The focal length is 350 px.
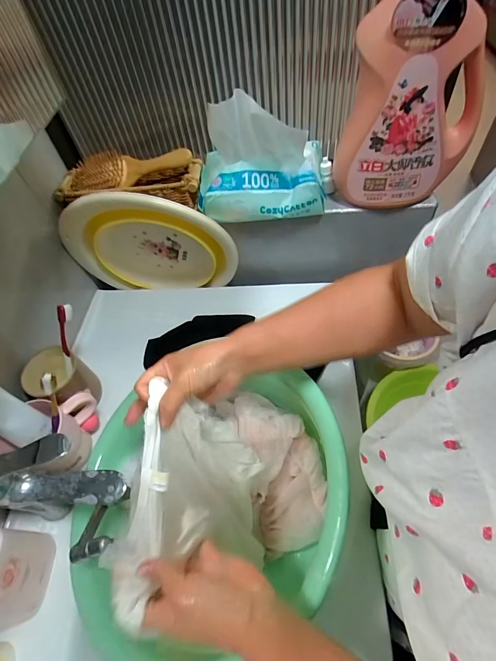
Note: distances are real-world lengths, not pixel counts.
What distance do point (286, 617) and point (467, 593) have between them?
0.441 feet

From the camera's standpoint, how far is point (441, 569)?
0.21 m

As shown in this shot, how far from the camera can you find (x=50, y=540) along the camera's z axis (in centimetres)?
44.1

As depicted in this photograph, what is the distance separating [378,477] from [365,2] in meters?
0.59

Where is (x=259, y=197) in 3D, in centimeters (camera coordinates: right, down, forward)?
(1.8, -20.6, 53.6)

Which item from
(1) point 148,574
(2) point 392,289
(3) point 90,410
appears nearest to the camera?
(1) point 148,574

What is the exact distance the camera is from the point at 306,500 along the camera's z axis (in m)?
0.44

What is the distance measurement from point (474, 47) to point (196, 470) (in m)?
0.57

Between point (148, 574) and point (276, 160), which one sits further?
point (276, 160)

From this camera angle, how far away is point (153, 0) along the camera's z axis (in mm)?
439

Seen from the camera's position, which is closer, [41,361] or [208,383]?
[208,383]

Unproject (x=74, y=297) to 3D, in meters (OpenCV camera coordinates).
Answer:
(-0.359, -0.069, 0.719)

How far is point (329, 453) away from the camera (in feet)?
1.25

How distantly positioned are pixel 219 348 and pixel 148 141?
18.27 inches

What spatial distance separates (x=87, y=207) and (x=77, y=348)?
259 millimetres

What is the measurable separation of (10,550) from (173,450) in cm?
21.4

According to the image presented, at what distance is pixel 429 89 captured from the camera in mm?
415

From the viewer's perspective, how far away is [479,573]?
18.0 cm

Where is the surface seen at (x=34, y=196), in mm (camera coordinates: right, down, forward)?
(-345, -217, 559)

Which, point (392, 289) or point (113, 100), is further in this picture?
point (113, 100)

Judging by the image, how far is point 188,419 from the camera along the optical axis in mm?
373

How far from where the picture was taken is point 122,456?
517 mm

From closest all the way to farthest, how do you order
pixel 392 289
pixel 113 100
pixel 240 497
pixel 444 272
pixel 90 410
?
pixel 444 272
pixel 392 289
pixel 240 497
pixel 90 410
pixel 113 100
